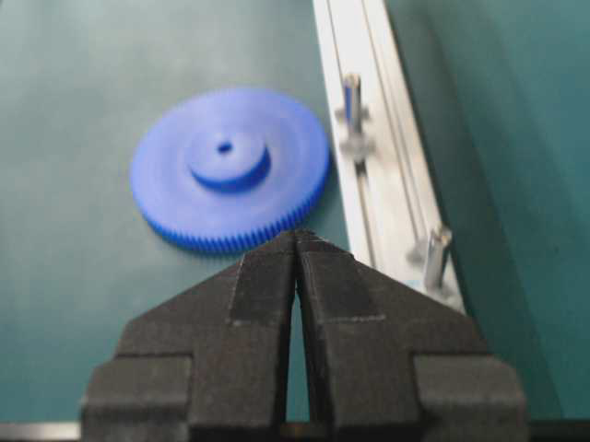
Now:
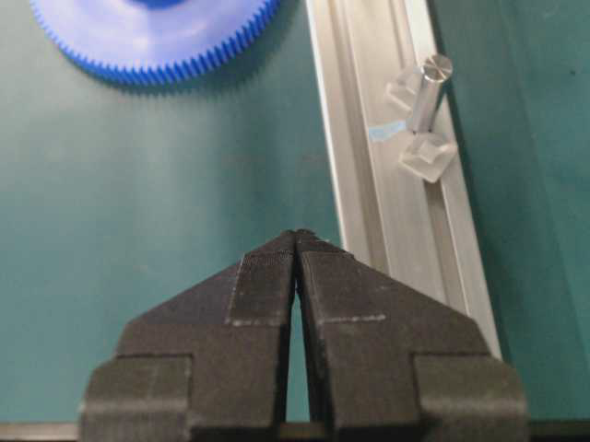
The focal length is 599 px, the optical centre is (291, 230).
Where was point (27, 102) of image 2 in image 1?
[118, 262]
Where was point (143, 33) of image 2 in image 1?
[216, 212]
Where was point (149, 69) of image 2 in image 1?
[219, 239]
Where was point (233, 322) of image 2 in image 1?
on the gripper
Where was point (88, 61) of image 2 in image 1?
[172, 231]
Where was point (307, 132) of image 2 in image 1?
hidden
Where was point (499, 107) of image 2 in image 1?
[497, 275]
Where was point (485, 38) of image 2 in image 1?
[483, 223]
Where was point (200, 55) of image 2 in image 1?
[258, 229]
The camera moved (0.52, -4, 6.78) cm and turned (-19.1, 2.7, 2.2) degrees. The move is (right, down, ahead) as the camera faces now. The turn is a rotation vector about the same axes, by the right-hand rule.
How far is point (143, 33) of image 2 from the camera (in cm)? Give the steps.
In image 1: (216, 212)
Lens distortion: small
With the camera's turn undone = (216, 212) rotated by (19.1, -2.7, -2.2) degrees = (176, 5)
Parallax in x = 176 - 143 = 33 px
Pixels from centre = 176 - 291 = -115 px
Depth = (focal length · move right - pixels from centre · move ahead) / parallax = (599 · 0.52 - (-115) · 6.78) / 33 = (311.48 - (-779.7)) / 33 = 1091.18 / 33 = 33.1 cm
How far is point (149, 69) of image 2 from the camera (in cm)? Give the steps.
In image 1: (219, 239)
Lens distortion: small
With the camera's turn undone = (219, 239) rotated by (19.1, -2.7, -2.2) degrees = (182, 36)
Parallax in x = 182 - 149 = 33 px
Pixels from centre = 182 - 291 = -109 px
Depth = (focal length · move right - pixels from centre · move ahead) / parallax = (599 · 0.52 - (-109) · 6.78) / 33 = (311.48 - (-739.02)) / 33 = 1050.5 / 33 = 31.8 cm
